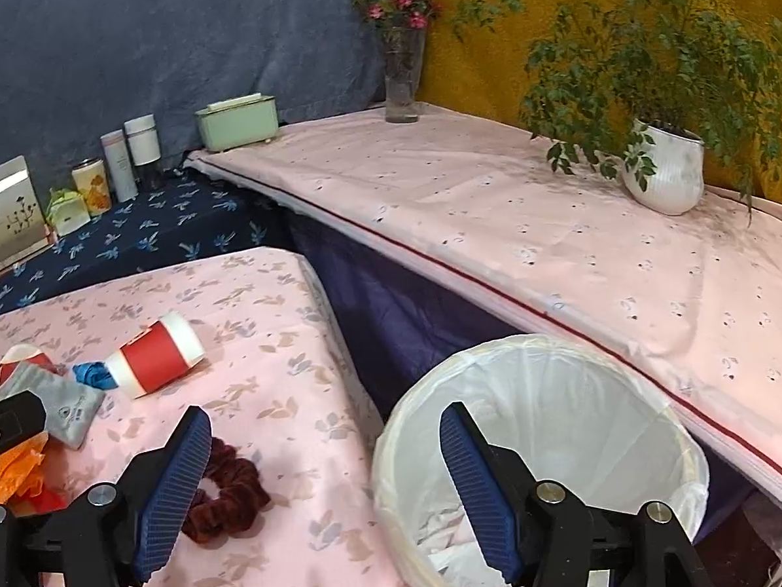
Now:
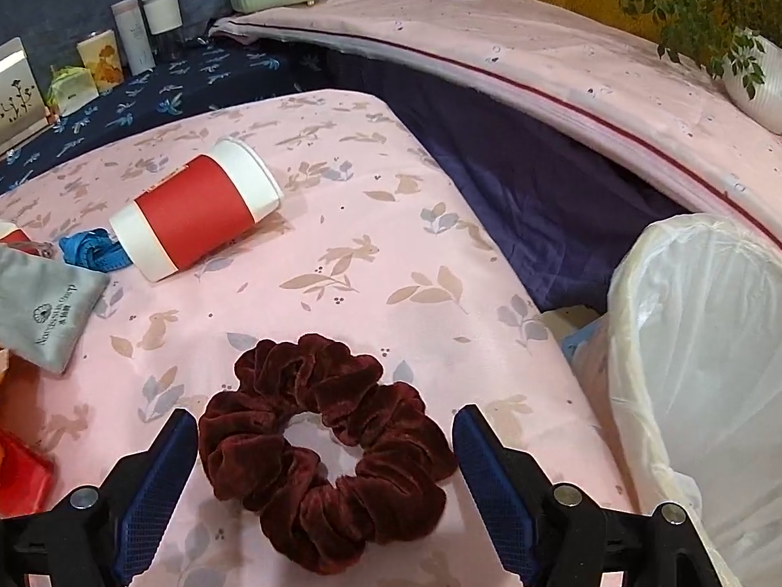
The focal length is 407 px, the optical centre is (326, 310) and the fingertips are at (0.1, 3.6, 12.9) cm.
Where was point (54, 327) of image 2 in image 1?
[73, 421]
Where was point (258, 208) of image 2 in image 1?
[191, 359]
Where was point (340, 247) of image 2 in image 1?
[238, 383]
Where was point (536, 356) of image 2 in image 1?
[331, 449]
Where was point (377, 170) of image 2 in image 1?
[271, 328]
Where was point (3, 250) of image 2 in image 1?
[37, 370]
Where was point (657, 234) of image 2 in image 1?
[453, 362]
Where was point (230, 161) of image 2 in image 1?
[174, 330]
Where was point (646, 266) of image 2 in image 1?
[437, 387]
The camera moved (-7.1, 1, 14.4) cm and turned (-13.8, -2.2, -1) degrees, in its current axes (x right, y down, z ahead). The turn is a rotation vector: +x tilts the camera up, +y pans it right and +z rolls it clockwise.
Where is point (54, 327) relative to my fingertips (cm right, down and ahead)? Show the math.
Match in image 1: (73, 421)
Lens distortion: too large to triangulate
Depth by eye: about 18.2 cm
Right of the camera: about -14.5 cm
Down from the camera: about 0.9 cm
Offset = (right, down, depth) - fingertips = (-14.5, 0.9, 18.2) - (0.1, 3.6, 12.9) = (-14.6, -2.7, 5.3) cm
Between the fingers? no
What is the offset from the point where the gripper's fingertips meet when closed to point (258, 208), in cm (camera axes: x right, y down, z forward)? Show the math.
Match in image 1: (191, 359)
Lens distortion: too large to triangulate
Depth by eye: about 20.2 cm
Right of the camera: about -3.5 cm
Down from the camera: about -5.3 cm
Offset = (right, down, depth) - fingertips = (-3.5, -5.3, 20.2) - (0.1, 3.6, 12.9) = (-3.6, -8.9, 7.3) cm
Between the fingers? no
